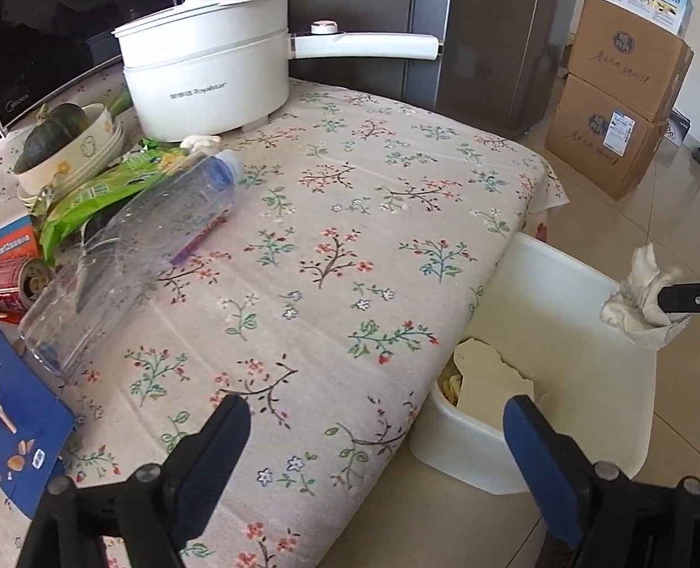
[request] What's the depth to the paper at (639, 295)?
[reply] About 19.5 centimeters from the camera.
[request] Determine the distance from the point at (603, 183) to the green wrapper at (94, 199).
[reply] It comes to 122.8 centimeters.
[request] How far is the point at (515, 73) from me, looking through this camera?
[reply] Approximately 68.7 centimeters.
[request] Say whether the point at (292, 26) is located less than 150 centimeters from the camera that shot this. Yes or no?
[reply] yes
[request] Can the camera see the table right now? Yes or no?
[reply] yes
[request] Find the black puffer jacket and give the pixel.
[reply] I can't find the black puffer jacket in this picture.
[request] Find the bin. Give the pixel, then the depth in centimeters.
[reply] (579, 313), 34.9 centimeters
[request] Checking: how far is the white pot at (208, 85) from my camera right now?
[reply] Around 32.0 centimeters.
